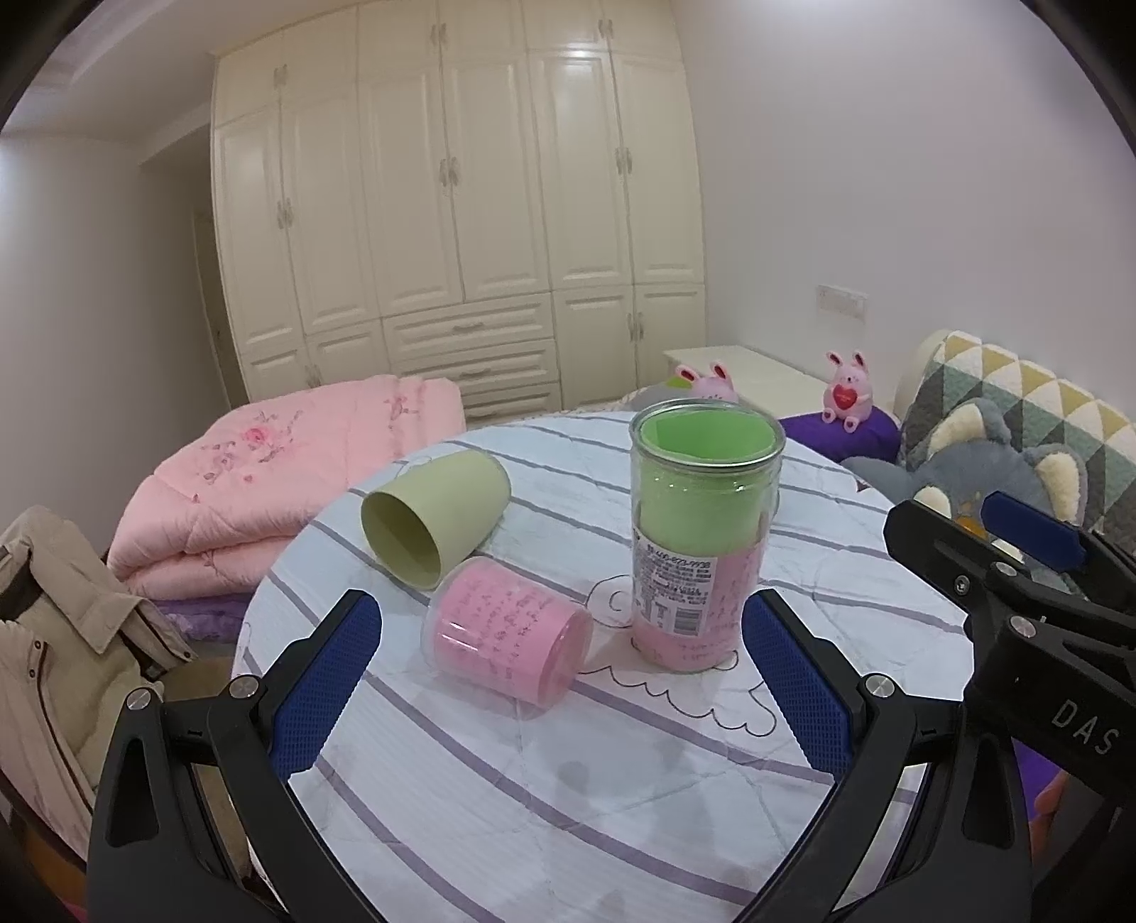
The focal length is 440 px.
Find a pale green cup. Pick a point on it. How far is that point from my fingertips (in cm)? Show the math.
Where the fingertips would meet: pixel (558, 581), depth ≈ 13.1 cm
Pale green cup: pixel (433, 515), depth ≈ 26.8 cm
Ahead = object depth - fingertip depth = 26.8 - 13.1 = 13.7 cm
Right of the fingertips ≈ -7.9 cm
Down from the fingertips ≈ -0.4 cm
Distance = √(ahead² + right² + down²) = √(13.7² + (-7.9)² + (-0.4)²) = 15.8 cm
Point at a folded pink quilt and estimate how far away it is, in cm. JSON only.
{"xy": [283, 476], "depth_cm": 81.2}
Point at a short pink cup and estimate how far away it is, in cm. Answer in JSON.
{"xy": [508, 642], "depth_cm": 18.7}
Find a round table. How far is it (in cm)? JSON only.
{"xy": [569, 794], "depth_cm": 15.5}
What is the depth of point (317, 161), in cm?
137.7
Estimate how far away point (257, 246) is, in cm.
148.4
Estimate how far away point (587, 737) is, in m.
0.18
